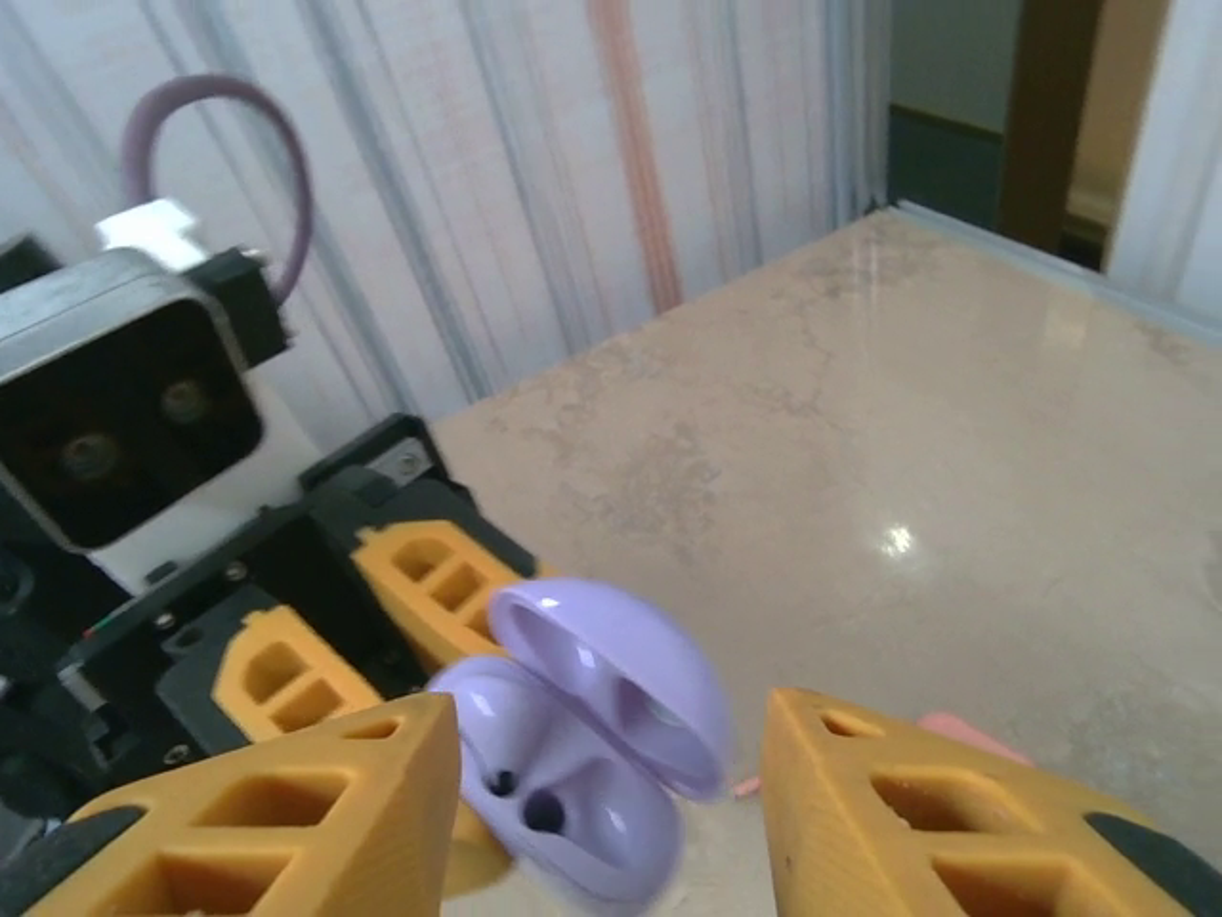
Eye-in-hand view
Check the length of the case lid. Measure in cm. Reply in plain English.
The overall length of the case lid works out to 4.2 centimetres.
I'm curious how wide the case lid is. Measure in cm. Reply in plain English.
Width-wise, the case lid comes in at 2.1 centimetres.
